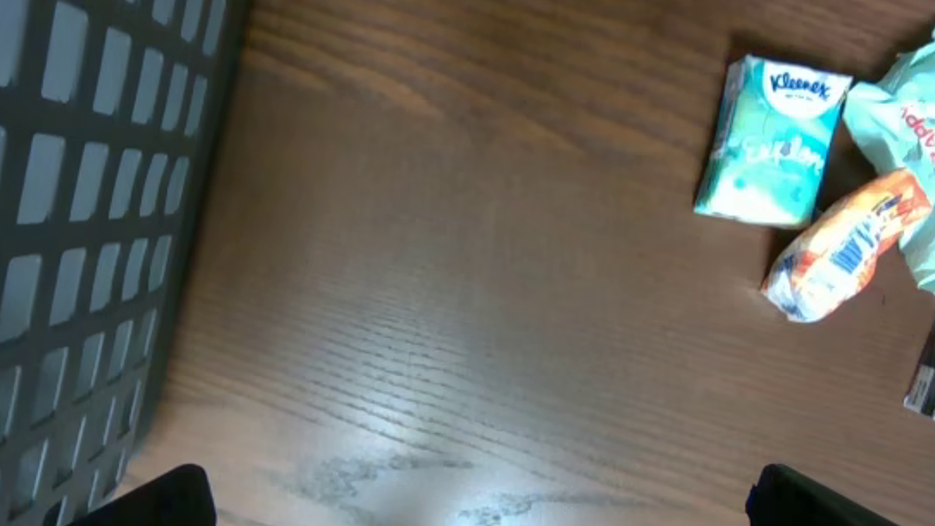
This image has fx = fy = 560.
What's the camera's distance to the teal Kleenex pack at (x=784, y=99), in centimeters? Answer in JSON.
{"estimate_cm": 25.6}

What's the approach distance from the fingertips to the pale green Zappy wipes pack at (x=932, y=119), in centimeters? Answer in JSON.
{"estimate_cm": 19.4}

Relative to the gripper, is the pale green Zappy wipes pack at (x=932, y=119) on the left? Answer in JSON.
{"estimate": false}

In the gripper's frame of reference, is the pale green Zappy wipes pack at (x=932, y=119) up or down from the jaws' axis, and how much, in centimeters? Answer in JSON. Count up as positive.
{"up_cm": 3.5}

alignment move for the teal Kleenex pack at (x=784, y=99), in centimeters? Answer in JSON. Positive means right and up.
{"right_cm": 14.3, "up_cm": 4.3}

